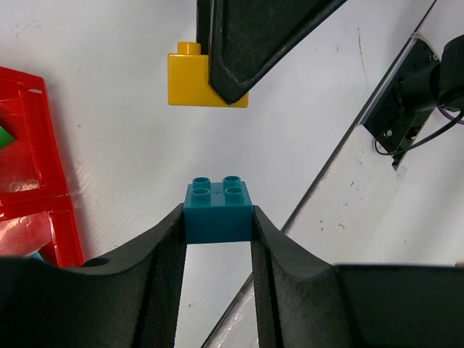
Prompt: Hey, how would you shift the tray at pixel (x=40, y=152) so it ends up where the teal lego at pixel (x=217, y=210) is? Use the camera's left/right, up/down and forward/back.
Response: 17.5 cm to the right, 3.7 cm down and 14.2 cm back

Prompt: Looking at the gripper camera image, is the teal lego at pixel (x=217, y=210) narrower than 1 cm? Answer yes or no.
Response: no

